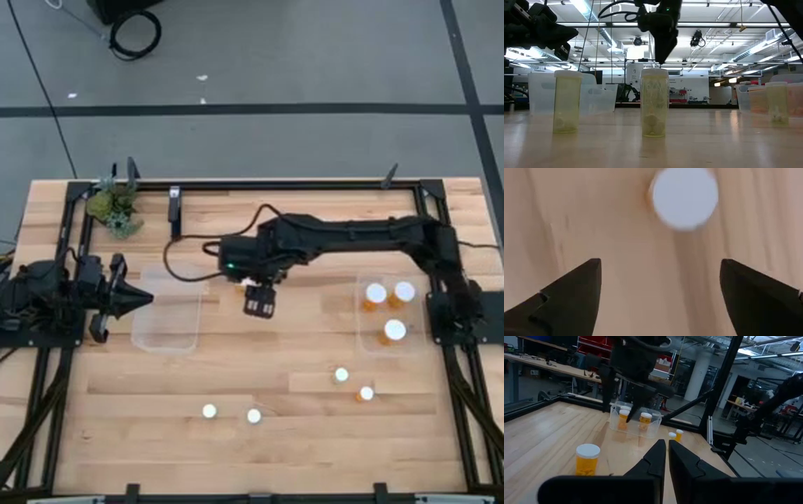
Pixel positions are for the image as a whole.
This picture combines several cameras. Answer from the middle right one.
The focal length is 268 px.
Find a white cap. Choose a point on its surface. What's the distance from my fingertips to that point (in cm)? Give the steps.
Where the fingertips would meet: at (665, 269), depth ≈ 10.9 cm
White cap: at (684, 195), depth ≈ 18.3 cm
Forward = object depth − fingertip depth = 18.3 − 10.9 = 7.4 cm
Right of the fingertips ≈ 2.0 cm
Down from the fingertips ≈ -3.8 cm
Straight-line distance = √(forward² + right² + down²) = √(7.4² + 2.0² + (-3.8)²) = 8.6 cm
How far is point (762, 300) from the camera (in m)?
0.077
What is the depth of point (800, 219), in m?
0.261
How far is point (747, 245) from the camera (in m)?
0.259
